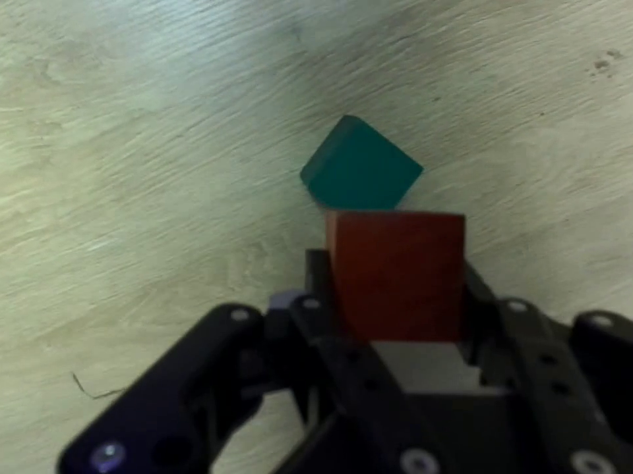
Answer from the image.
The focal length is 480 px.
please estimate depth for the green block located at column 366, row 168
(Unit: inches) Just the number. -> 10.7
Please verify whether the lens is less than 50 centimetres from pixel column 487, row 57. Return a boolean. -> true
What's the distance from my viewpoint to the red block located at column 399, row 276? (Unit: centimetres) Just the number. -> 14.7
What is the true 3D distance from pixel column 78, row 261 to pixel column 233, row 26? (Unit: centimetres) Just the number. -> 18.3
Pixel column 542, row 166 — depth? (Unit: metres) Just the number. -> 0.341
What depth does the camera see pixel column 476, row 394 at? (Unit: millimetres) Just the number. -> 99
